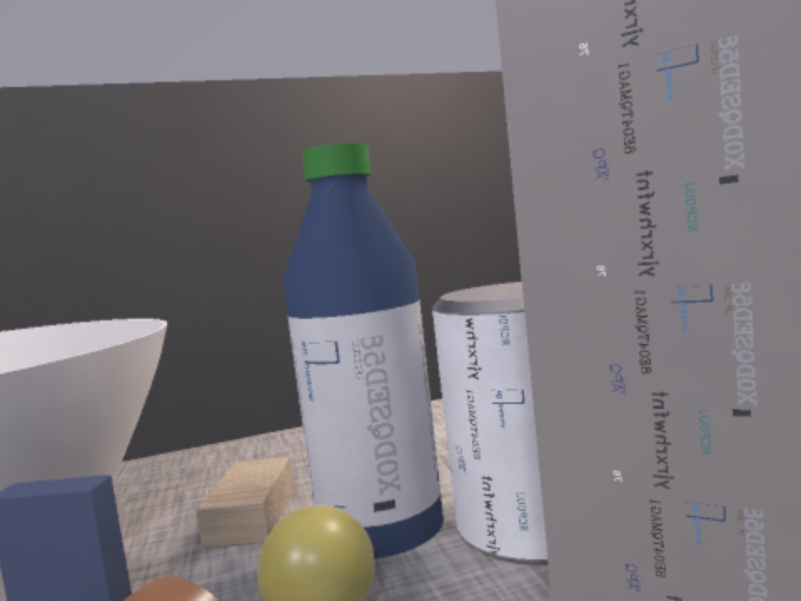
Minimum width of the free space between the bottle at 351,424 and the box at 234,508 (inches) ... 0.9 inches
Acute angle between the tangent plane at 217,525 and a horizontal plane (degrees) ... 90 deg
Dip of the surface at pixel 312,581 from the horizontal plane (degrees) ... 75 deg
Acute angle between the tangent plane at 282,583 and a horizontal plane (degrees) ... 75 deg
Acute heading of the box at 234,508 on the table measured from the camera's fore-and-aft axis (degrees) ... 2 deg
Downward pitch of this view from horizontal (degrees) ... 6 deg
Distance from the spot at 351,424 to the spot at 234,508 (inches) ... 3.2 inches
